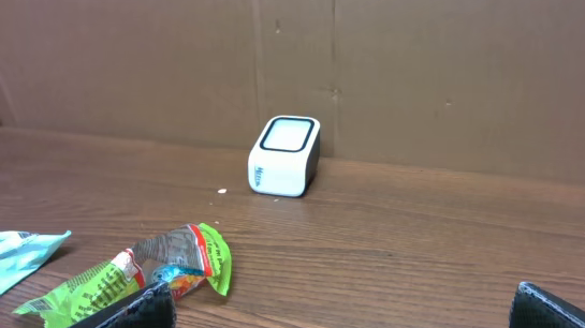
the green packet at <183, 258> lateral offset from the gripper axis = 6.0 inches to the left
the teal packet at <27, 249> lateral offset from the gripper axis = 13.2 inches to the left
approach-axis distance from the jaw tips to the green packet at <183, 258> = 7.7 inches
forward reach from the fingertips to the teal packet at <27, 249> = 8.9 inches
